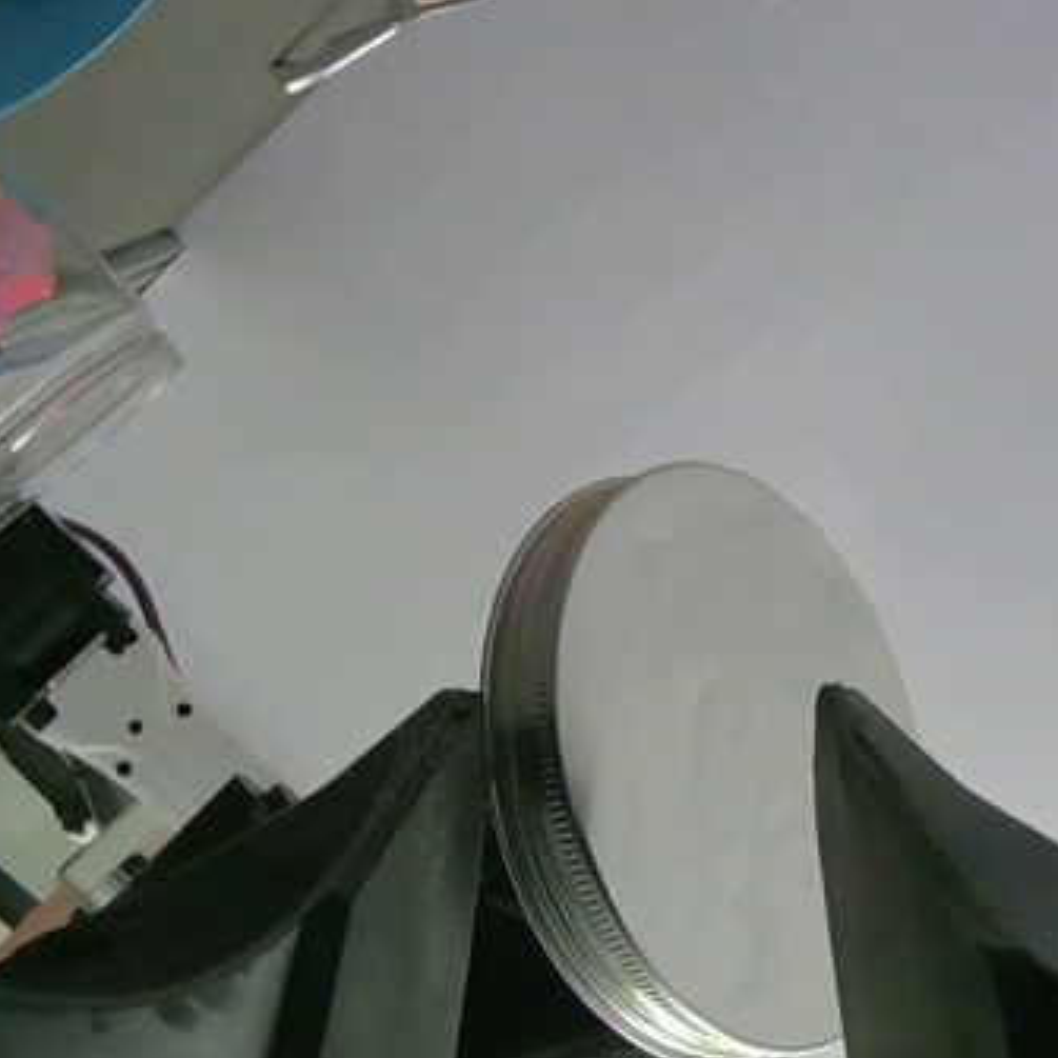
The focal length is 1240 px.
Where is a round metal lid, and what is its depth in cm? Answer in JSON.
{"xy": [674, 617], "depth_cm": 15.5}
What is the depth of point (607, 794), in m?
0.14
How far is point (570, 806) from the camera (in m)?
0.14
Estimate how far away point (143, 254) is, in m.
0.76
